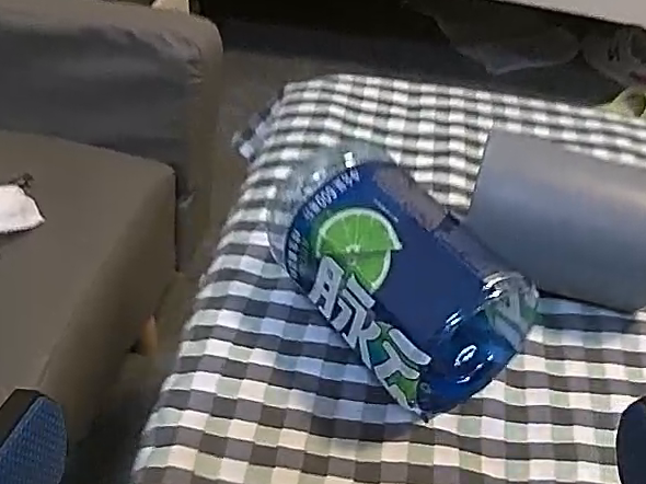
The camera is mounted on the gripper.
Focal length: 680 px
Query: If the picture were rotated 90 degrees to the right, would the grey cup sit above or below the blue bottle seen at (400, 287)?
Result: below
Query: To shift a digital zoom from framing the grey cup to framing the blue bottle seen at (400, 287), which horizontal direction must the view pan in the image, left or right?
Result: left
